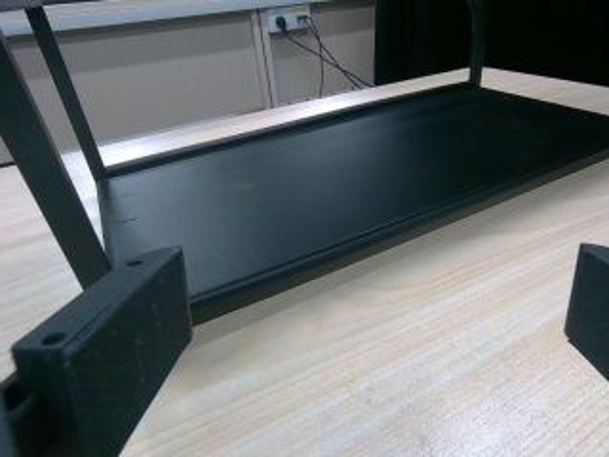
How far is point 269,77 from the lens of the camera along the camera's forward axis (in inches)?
57.56

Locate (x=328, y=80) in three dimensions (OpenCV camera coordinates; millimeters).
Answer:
(94, -570, 1588)

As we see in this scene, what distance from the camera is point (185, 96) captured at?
1.368 m

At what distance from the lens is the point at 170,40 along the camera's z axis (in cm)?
129.6

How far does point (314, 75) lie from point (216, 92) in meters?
0.385

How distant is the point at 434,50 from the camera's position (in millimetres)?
1299

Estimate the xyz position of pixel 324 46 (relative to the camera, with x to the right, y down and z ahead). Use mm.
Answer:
(76, -674, 1523)

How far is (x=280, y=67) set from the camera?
148.1 cm

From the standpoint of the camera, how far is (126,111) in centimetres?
131.0

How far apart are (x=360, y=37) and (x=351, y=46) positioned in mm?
53

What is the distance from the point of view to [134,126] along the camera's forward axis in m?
1.333

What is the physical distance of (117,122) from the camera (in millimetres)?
1309

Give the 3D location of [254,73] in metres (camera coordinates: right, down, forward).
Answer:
(-0.172, -0.537, 1.445)

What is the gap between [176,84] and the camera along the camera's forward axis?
1.343 meters
